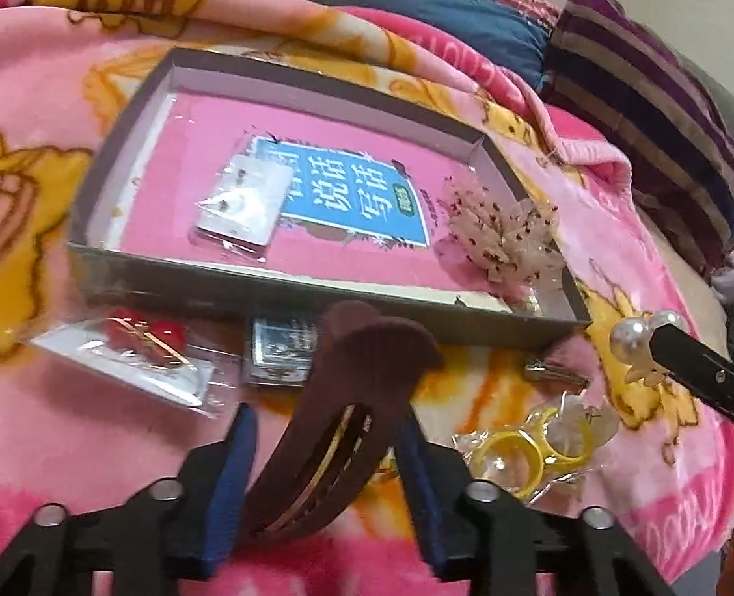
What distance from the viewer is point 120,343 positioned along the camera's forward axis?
131mm

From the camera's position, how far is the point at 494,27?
55.3 centimetres

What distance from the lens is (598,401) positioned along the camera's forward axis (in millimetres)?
263

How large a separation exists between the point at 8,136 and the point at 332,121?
266 millimetres

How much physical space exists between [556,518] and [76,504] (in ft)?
0.501

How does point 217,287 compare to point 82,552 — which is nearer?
point 82,552

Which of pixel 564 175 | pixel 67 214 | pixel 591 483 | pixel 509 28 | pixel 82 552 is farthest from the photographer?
pixel 509 28

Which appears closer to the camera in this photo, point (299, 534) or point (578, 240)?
point (299, 534)

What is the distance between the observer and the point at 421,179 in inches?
12.88

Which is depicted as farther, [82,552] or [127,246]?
[127,246]

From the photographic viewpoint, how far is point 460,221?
25.9 centimetres

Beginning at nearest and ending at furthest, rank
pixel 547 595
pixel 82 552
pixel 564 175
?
1. pixel 82 552
2. pixel 547 595
3. pixel 564 175

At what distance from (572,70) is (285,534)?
0.781m

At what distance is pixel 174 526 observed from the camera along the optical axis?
6.3 centimetres

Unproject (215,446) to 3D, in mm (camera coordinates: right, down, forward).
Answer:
(-38, 38, 91)

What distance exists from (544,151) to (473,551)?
23.52 inches

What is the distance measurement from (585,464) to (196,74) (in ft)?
1.253

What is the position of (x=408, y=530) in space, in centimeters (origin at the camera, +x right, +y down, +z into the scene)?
(2.1, 10.2, 15.6)

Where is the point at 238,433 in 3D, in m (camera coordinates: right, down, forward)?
(-0.034, 0.036, 0.099)

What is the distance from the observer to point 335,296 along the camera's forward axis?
6.56 inches

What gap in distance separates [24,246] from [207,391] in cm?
13.0

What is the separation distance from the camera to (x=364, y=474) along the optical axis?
0.103 meters

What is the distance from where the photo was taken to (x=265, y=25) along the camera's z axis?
368 millimetres
